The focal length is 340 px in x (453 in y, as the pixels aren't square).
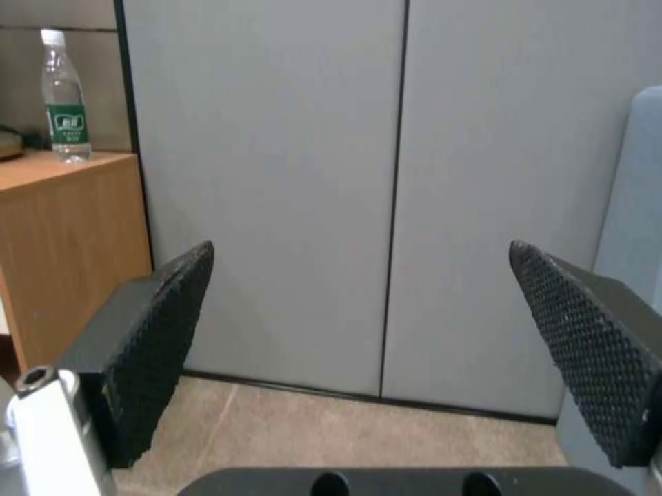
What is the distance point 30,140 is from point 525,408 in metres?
1.178

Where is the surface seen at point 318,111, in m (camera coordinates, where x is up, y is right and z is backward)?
(0.184, -0.022, -0.605)

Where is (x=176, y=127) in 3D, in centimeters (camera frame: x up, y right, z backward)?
(18.2, -31.1, -67.1)

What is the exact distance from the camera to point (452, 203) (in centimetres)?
60.9

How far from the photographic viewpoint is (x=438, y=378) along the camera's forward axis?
0.746 metres

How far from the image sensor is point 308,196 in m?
0.663

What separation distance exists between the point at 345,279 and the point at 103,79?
1.905 feet

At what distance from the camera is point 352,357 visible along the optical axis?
77.5cm

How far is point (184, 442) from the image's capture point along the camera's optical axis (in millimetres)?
649

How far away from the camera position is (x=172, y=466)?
0.609 meters

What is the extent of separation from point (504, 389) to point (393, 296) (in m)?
0.290

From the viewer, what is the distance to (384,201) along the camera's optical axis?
25.01 inches

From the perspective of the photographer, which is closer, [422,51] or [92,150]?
[422,51]

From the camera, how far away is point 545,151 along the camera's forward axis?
0.549 meters

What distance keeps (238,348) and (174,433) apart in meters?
0.207

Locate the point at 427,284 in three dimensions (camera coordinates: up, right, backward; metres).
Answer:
(-0.056, 0.194, -0.674)

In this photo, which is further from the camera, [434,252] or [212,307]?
[212,307]

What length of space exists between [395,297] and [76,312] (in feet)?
1.951

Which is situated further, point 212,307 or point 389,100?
point 212,307

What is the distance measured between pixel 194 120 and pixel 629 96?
73.7cm

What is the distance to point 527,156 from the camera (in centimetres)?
55.7
